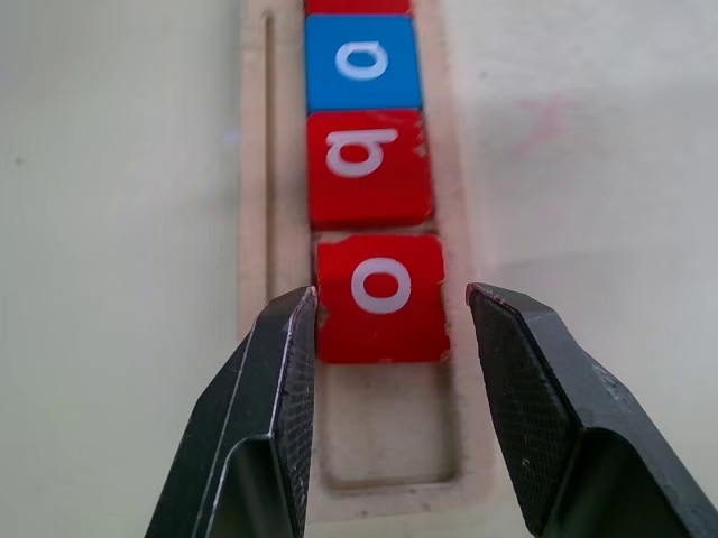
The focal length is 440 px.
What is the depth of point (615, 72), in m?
0.13
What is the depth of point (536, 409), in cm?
6.5
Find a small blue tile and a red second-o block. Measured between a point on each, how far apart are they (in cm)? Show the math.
Small blue tile: pixel (373, 83), depth: about 11.9 cm
Red second-o block: pixel (379, 280), depth: about 10.3 cm
Difference in the image plane: about 5.3 cm
Depth difference = 11.9 - 10.3 = 1.6 cm
Total distance = sqrt(difference in the image plane^2 + depth difference^2) = sqrt(5.3^2 + 1.6^2) = 5.5 cm
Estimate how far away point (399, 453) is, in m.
0.10
